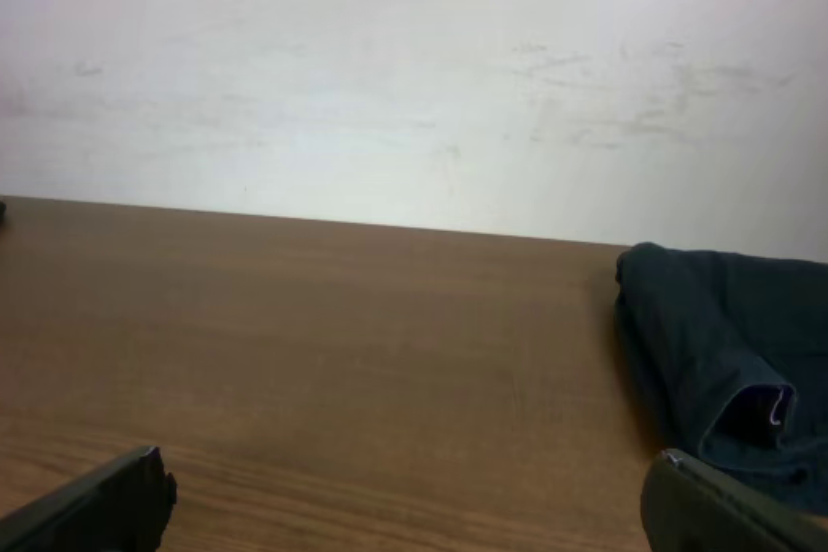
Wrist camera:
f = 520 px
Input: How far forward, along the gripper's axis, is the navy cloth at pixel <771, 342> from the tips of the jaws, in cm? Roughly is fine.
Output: ~24 cm
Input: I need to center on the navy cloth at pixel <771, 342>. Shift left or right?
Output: right
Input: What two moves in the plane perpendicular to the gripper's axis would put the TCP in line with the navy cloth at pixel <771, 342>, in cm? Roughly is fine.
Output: 25 cm to the right, 11 cm down
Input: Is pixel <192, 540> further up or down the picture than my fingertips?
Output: down
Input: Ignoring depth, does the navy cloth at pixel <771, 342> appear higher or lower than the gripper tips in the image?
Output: higher
